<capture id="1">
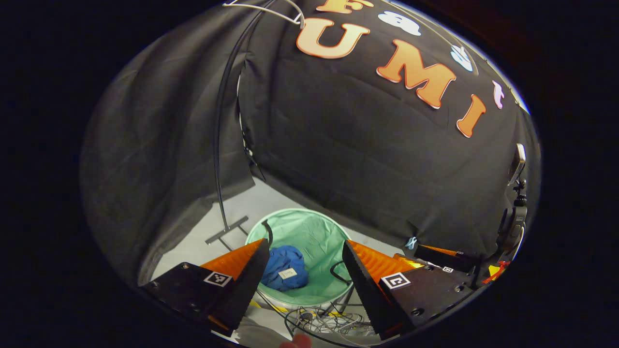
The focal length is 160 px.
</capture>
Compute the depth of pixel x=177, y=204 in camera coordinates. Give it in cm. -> ~66.0 cm
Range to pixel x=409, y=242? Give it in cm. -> ~100.7 cm
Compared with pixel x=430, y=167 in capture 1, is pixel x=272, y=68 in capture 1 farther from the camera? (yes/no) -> no
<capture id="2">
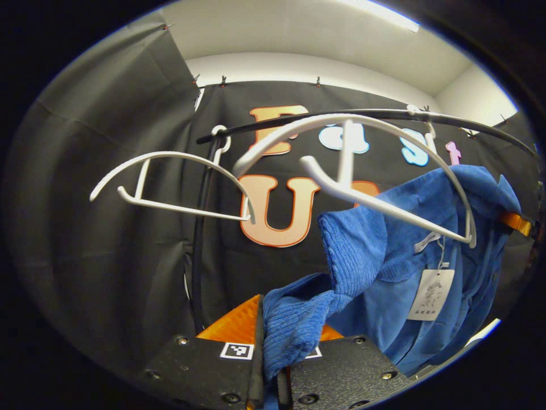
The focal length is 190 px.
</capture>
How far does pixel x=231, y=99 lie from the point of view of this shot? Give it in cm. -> ~80.3 cm
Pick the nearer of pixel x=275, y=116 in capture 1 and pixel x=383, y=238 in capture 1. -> pixel x=275, y=116 in capture 1
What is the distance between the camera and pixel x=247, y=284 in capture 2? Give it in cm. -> ~69.4 cm
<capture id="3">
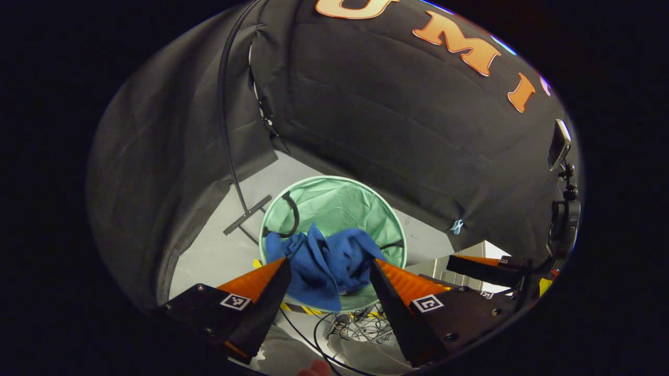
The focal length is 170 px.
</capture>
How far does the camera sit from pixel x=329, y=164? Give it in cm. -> ~102.8 cm
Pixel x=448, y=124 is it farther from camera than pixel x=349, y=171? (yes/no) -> no
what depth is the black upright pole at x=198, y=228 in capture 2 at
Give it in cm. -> ~29.2 cm
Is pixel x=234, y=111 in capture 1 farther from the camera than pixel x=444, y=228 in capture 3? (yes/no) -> no
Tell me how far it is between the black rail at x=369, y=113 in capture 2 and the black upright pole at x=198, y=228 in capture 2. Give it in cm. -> ~34.0 cm
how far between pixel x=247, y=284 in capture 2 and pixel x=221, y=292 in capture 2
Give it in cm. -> ~15.1 cm
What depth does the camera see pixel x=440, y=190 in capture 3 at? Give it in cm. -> ~86.6 cm
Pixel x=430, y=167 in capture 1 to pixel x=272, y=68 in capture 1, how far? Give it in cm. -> ~103.4 cm
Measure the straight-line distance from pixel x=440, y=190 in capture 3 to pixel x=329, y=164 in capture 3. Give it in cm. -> ~71.7 cm
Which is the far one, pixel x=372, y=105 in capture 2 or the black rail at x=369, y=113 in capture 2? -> pixel x=372, y=105 in capture 2
